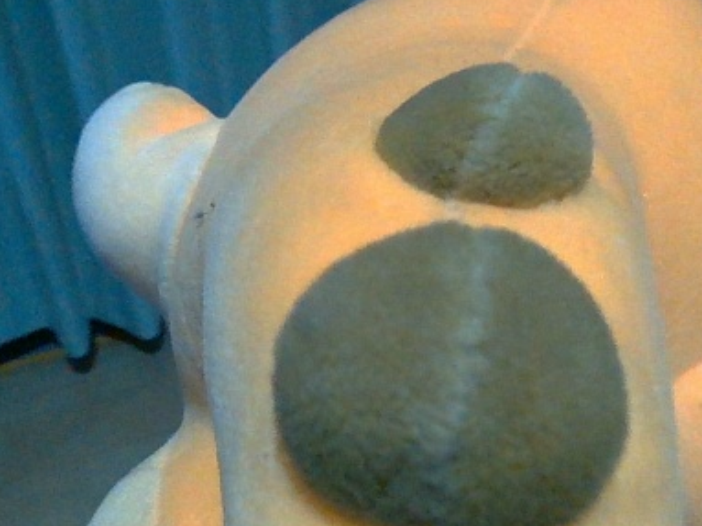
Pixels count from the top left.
Could you estimate how far the point at (554, 437) is from the camera in centimetres?
Answer:
6.1 centimeters
Roughly how far is the point at (521, 134) from the point at (429, 131) in the actual scene in centimetres?
Answer:
0.8 centimeters
The point at (547, 237) is how far from the camera in centimetres?
Answer:
6.8 centimeters
